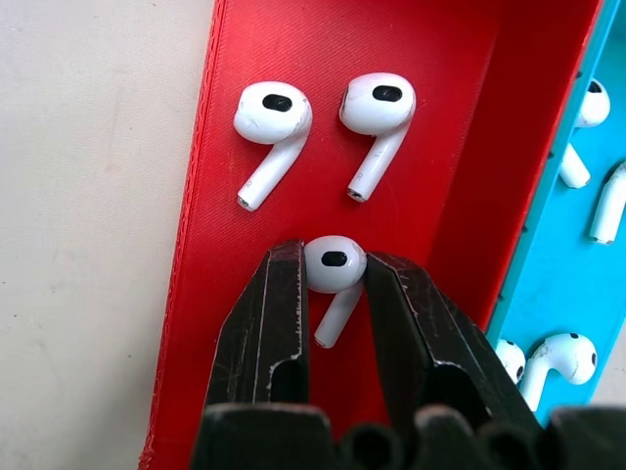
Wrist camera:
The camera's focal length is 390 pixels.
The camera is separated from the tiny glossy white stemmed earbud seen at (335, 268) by 0.090 m.
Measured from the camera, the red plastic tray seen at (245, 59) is 0.092 m away.
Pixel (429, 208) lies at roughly 0.108 m from the camera.
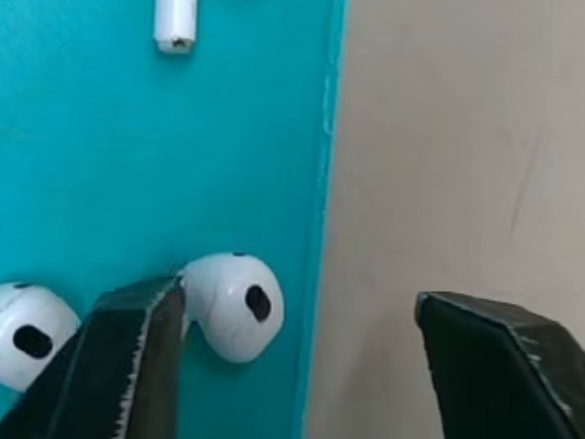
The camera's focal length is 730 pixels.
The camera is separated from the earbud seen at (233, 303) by 0.111 m.
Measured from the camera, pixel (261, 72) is 0.117 m away.
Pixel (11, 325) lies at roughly 0.106 m from the camera.
